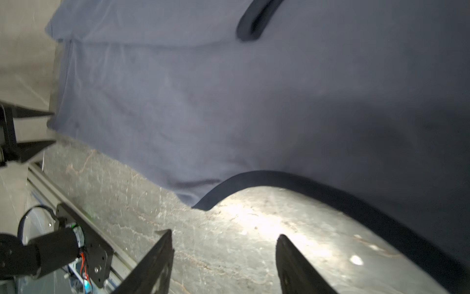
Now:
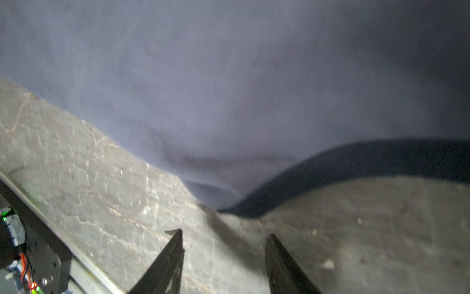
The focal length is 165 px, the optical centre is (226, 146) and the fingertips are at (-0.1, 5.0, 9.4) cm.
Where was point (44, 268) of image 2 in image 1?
[95, 261]
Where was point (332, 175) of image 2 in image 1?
[250, 184]
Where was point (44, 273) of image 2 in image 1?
[96, 265]
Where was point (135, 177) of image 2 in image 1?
[154, 196]
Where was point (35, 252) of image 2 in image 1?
[90, 251]
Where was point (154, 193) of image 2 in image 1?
[164, 204]
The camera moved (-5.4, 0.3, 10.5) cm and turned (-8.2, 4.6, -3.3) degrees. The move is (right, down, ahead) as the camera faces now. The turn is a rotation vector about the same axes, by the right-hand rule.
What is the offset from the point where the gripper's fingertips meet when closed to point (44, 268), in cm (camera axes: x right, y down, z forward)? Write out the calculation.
Match in image 1: (95, 261)
Lens distortion: small
With the camera's turn undone = (95, 261) rotated by (8.2, -4.6, 3.3) degrees = (78, 228)
Shift in y = 228 − 268 = -40 px
Pixels from centre = 228 − 146 = 82 px
Depth = (focal length × move down − pixels from centre × move ahead) / shift = (165 × 0.3 − 82 × 10.5) / (-40) = (49.5 − 861) / (-40) = -811.5 / (-40) = 20.3 cm
Right of the camera ≈ -22.4 cm
Down from the camera ≈ 14.1 cm
Offset = (right, down, depth) − fingertips = (-22.4, 14.1, 20.3) − (-0.1, 5.0, 9.4) = (-22.3, 9.1, 10.9) cm
Between the fingers? no
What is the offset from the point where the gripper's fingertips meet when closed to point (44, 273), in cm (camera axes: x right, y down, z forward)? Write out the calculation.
Match in image 1: (96, 265)
Lens distortion: small
With the camera's turn undone = (96, 265) rotated by (8.2, -4.6, 3.3) degrees = (80, 231)
Shift in y = 231 − 273 = -42 px
Pixels from centre = 231 − 146 = 85 px
Depth = (focal length × move down − pixels from centre × move ahead) / shift = (165 × 0.3 − 85 × 10.5) / (-42) = (49.5 − 892.5) / (-42) = -843 / (-42) = 20.1 cm
Right of the camera ≈ -22.1 cm
Down from the camera ≈ 14.6 cm
Offset = (right, down, depth) − fingertips = (-22.1, 14.6, 20.1) − (-0.1, 5.0, 9.4) = (-22.0, 9.6, 10.7) cm
Between the fingers? no
